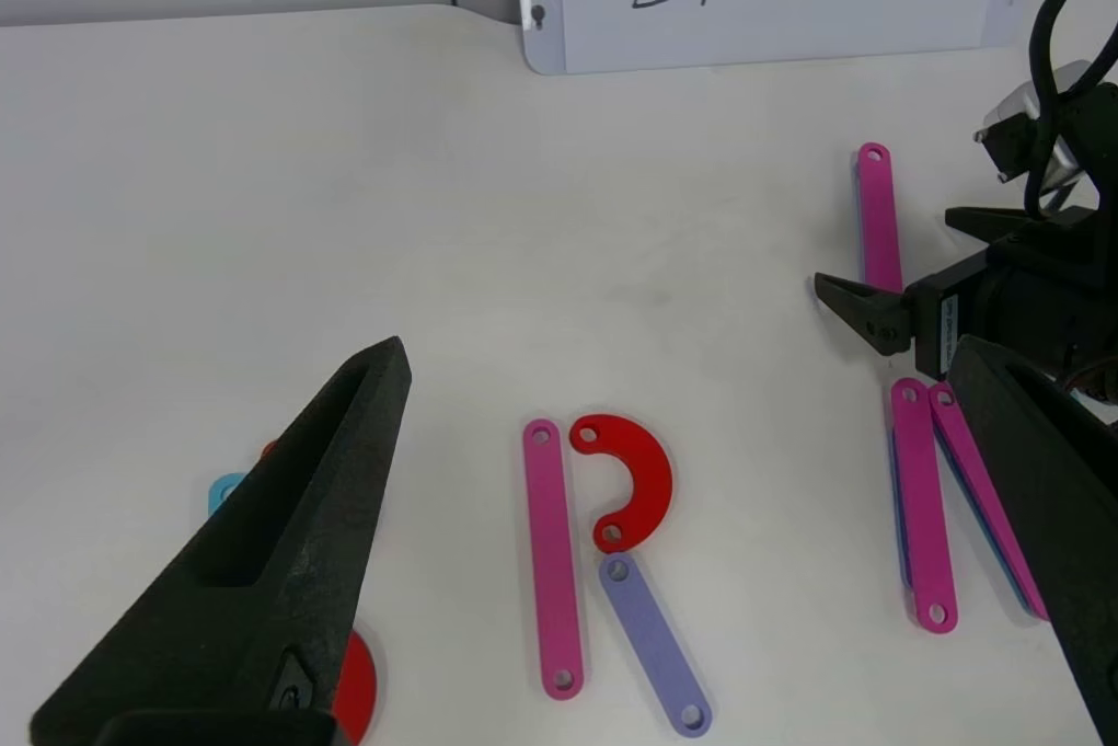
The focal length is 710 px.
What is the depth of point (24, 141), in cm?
39.0
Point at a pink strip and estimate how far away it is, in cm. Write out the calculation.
Pixel: (552, 551)
Endpoints: (541, 419), (564, 699)
Apparent size = √((564 - 541)² + (699 - 419)²) = 281 px
Actual size ≈ 12.9 cm
Distance = focal length · actual size / apparent size = 710 · 12.9 / 281 = 32.6 cm
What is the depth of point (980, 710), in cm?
32.9
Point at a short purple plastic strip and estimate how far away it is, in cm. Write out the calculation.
Pixel: (630, 595)
Endpoints: (610, 554), (700, 735)
Apparent size = √((700 - 610)² + (735 - 554)²) = 202 px
Actual size ≈ 8.8 cm
Distance = focal length · actual size / apparent size = 710 · 8.8 / 202 = 30.9 cm
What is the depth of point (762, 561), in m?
0.34
